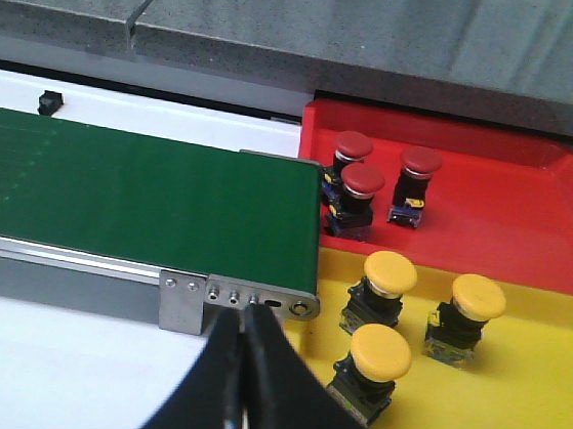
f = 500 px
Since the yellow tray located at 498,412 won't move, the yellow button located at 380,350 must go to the right in the image to meet it.
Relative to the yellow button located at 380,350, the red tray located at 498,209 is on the right in the image.
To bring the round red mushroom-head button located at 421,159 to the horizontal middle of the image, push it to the left.
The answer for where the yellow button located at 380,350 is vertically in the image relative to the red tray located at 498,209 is down.
